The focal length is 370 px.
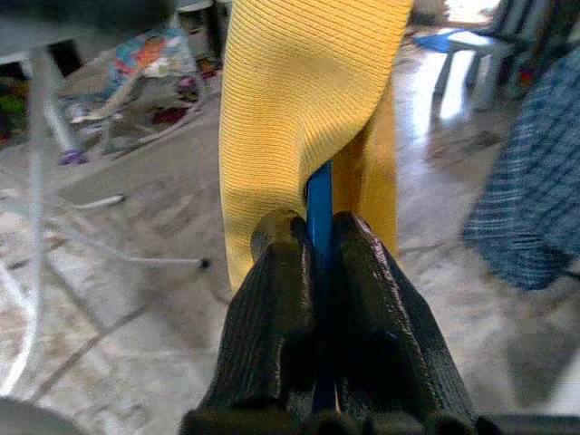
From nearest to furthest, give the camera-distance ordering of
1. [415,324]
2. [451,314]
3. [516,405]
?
[415,324] → [516,405] → [451,314]

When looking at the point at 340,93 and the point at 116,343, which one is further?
the point at 116,343

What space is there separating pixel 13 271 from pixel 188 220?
19.69 inches

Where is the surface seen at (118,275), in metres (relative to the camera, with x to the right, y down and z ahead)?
(-0.474, 0.164, 1.009)

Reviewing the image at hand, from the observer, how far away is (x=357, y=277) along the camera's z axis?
0.220ft

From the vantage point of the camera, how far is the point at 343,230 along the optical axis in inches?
3.18

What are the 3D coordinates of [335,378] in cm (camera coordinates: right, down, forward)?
(0.9, 3.2, 7.1)

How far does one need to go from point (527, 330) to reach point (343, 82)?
0.999 m

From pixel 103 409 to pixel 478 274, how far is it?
37.35 inches

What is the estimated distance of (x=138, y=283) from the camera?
987 mm

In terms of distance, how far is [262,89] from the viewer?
91 mm

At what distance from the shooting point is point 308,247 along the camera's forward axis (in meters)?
0.077

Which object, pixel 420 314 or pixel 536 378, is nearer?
pixel 420 314

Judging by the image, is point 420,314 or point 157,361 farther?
point 157,361

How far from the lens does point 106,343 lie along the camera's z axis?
86.5 centimetres

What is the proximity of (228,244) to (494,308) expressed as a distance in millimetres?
957

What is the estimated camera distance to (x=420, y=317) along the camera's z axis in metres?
0.063

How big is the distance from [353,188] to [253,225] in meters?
0.033

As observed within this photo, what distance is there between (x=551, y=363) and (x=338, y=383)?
975 mm

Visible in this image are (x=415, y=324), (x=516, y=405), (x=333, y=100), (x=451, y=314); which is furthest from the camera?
(x=451, y=314)

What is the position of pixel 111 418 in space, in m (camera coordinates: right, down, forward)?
(-0.369, 0.415, 0.754)

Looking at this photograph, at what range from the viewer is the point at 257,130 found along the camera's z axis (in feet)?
0.327

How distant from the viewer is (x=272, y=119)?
0.096 meters
